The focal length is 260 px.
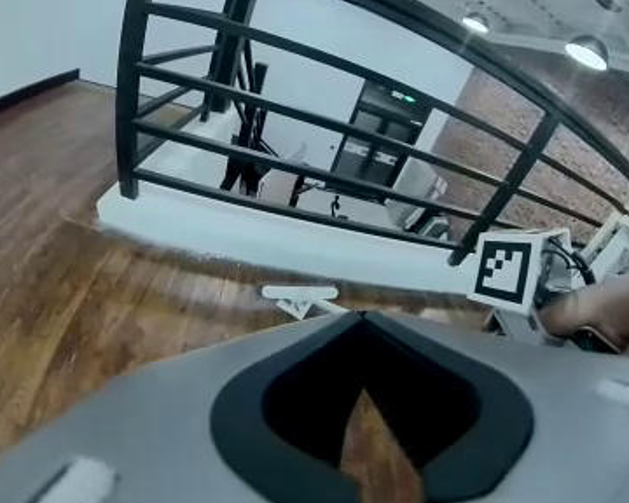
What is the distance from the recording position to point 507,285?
19.2 centimetres

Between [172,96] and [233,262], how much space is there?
72.7cm

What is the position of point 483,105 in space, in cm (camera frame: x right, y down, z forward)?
(353.5, -295.5, 424.5)

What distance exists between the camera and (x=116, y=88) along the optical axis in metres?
0.618

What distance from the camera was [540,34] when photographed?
103.50 inches

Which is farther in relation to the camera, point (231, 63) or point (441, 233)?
point (441, 233)

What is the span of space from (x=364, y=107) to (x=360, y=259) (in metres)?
5.392

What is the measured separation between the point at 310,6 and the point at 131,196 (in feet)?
15.777

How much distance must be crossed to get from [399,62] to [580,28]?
348.4cm

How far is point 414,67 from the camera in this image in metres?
4.176

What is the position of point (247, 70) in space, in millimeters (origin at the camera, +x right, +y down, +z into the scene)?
(-705, -1681, 2132)

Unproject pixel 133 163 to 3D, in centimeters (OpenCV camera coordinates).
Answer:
(-63.0, -26.8, 80.1)

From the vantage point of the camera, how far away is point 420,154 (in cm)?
77.7

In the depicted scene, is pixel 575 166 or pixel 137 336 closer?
pixel 137 336

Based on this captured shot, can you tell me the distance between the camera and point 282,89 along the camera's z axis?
14.702 feet

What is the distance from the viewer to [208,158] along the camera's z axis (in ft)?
4.891

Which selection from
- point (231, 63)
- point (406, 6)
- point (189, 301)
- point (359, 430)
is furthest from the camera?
point (231, 63)

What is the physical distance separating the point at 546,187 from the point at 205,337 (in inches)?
178.17

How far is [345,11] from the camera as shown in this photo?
11.375ft

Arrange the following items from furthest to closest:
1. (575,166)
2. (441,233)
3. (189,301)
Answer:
(441,233)
(575,166)
(189,301)

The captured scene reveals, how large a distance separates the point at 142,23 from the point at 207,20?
0.202 meters

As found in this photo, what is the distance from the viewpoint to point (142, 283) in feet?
2.679

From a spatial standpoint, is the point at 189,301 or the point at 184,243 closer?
the point at 189,301
